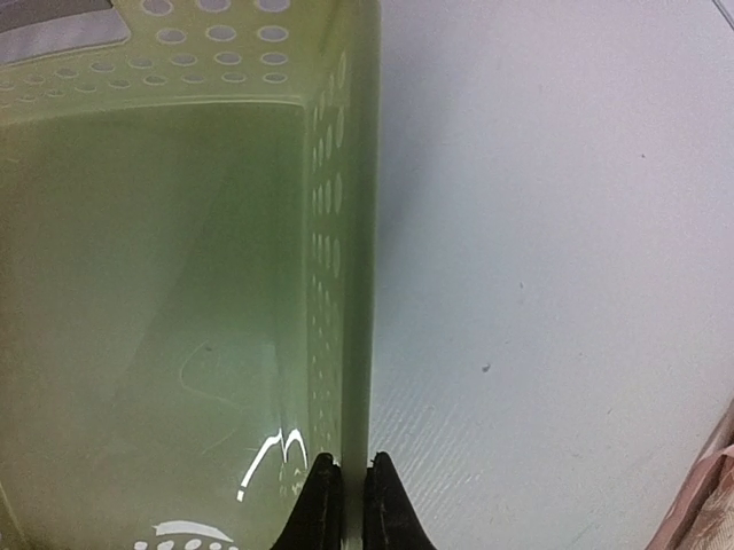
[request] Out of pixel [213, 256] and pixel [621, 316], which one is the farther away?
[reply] pixel [621, 316]
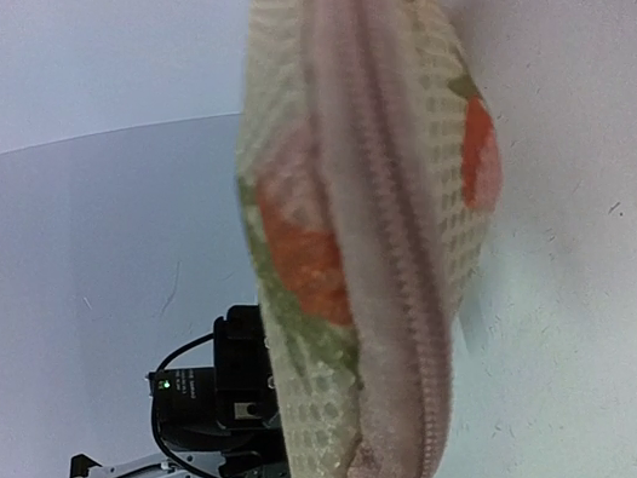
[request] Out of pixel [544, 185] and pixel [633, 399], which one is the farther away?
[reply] pixel [544, 185]
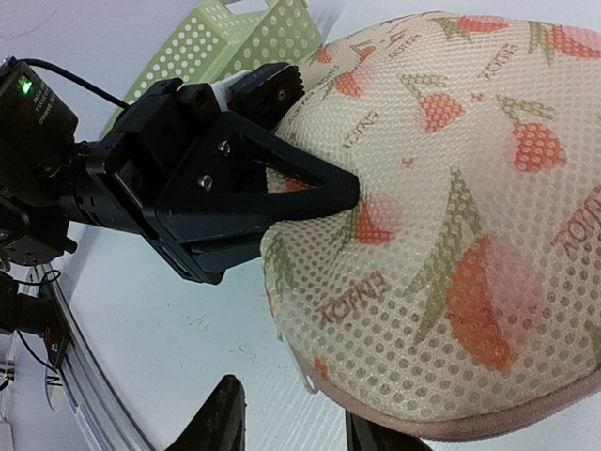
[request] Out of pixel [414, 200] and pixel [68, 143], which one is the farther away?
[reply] pixel [68, 143]
